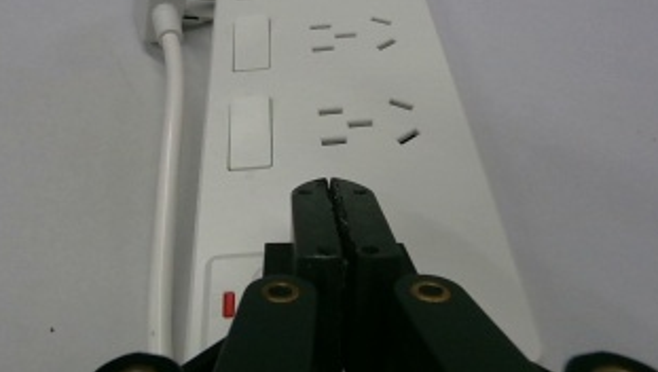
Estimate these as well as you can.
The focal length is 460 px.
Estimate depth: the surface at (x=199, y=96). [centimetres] roughly 19.1 cm
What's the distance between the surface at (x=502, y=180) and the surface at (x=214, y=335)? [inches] roughly 4.6 in
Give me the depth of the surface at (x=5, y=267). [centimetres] roughly 14.7 cm
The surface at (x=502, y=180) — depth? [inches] roughly 6.5 in
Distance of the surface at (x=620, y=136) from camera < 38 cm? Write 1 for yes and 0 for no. 1
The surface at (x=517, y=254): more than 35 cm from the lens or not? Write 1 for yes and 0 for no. 0
